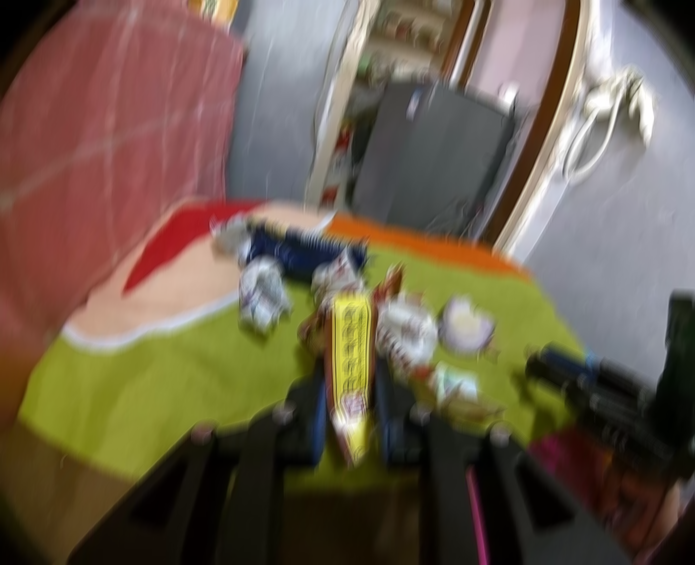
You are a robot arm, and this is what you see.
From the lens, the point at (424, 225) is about 117.3cm away.
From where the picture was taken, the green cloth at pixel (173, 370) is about 10.9cm away.
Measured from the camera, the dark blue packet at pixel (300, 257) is 19.2cm away.
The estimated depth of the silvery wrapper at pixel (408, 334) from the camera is 15.4cm.
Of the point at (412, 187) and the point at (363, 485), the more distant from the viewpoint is the point at (412, 187).
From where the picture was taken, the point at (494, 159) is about 98.6cm away.
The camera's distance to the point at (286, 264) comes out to 19.7cm.
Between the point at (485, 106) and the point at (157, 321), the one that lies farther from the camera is the point at (485, 106).
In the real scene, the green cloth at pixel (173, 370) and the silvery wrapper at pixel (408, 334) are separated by 13.2cm, point to point.
